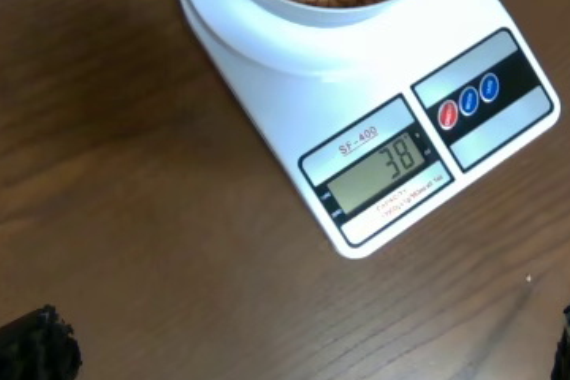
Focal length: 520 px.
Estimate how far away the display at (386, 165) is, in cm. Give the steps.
True size ≈ 5.0 cm
Opposite edges: (336, 197), (415, 148)
Size in the image = √((415 − 336)² + (197 − 148)²) = 93 px
Depth = focal length × true size / size in the image = 520 × 5.0 / 93 = 28.0 cm
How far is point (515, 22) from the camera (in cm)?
31.2
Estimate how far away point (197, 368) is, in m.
0.263
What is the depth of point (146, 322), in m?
0.264
